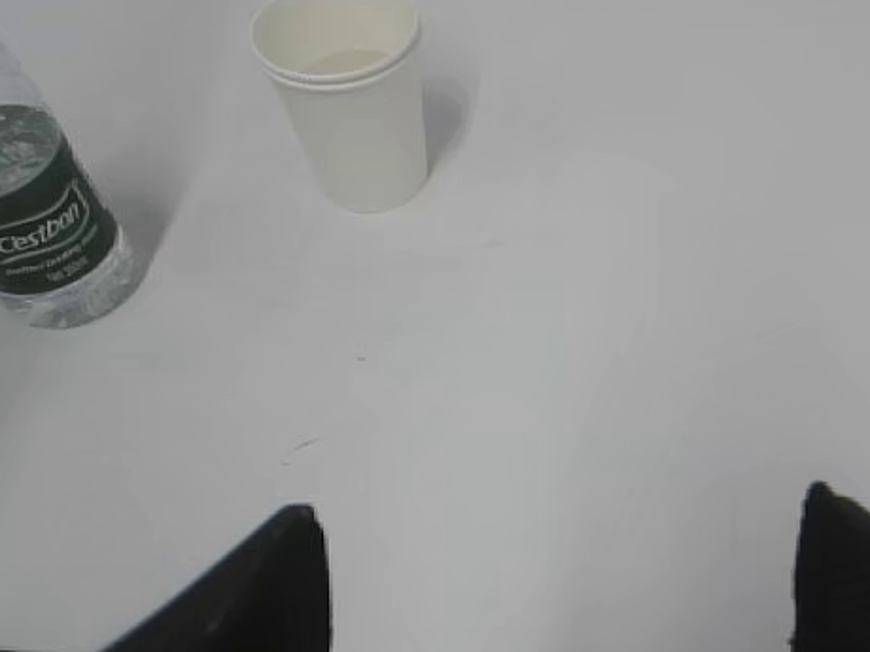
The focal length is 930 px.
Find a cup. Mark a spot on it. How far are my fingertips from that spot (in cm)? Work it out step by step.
Where the fingertips would meet: at (560, 562), depth ≈ 12.1 cm
Cup: at (348, 91), depth ≈ 37.6 cm
Ahead = object depth - fingertip depth = 37.6 - 12.1 = 25.5 cm
Right of the fingertips ≈ -8.8 cm
Down from the fingertips ≈ -13.7 cm
Straight-line distance = sqrt(ahead^2 + right^2 + down^2) = sqrt(25.5^2 + (-8.8)^2 + (-13.7)^2) = 30.3 cm
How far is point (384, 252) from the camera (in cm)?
43.5
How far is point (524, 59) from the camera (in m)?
0.51
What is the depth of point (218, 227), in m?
0.45
